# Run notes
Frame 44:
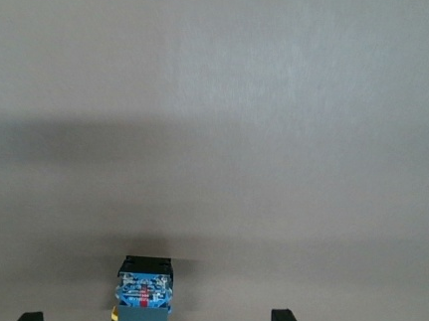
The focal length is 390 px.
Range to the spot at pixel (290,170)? around 26.1 cm
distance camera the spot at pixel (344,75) around 25.4 cm
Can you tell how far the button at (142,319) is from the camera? around 23.2 cm
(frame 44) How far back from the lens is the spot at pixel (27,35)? around 23.5 cm
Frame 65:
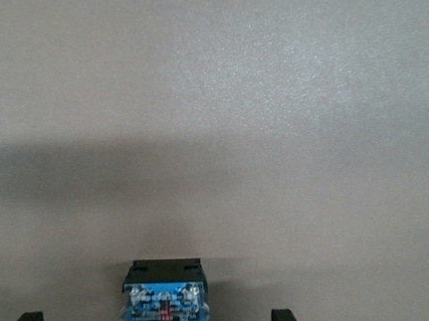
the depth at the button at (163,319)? around 14.7 cm
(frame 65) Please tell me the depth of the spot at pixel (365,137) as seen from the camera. around 17.8 cm
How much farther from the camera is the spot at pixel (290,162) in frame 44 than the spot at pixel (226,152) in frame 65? 8.6 cm
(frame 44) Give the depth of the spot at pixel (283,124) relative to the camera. around 25.6 cm
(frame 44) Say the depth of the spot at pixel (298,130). around 25.7 cm
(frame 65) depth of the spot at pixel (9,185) around 16.8 cm
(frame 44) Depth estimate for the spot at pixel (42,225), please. around 25.4 cm
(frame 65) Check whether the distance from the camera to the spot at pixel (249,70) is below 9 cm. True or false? false
